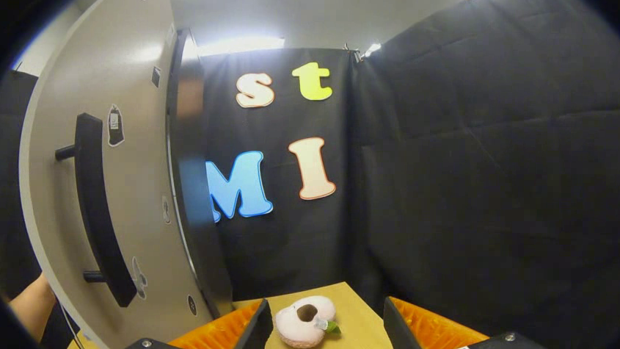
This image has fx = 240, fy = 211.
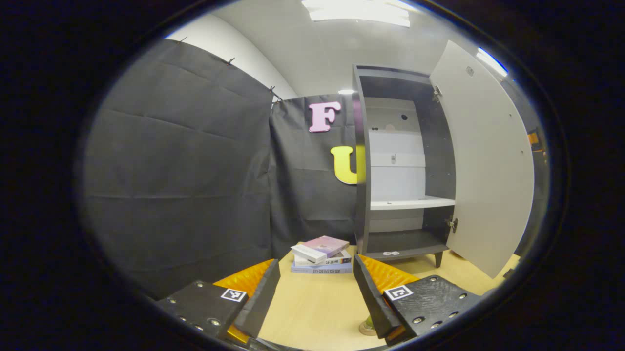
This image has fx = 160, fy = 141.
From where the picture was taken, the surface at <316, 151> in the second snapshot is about 121 cm away.
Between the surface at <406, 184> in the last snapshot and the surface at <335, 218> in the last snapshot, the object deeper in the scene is the surface at <335, 218> in the last snapshot.
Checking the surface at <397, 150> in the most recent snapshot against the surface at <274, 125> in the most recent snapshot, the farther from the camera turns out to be the surface at <274, 125> in the most recent snapshot.
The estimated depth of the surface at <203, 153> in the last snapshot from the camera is 67 cm.
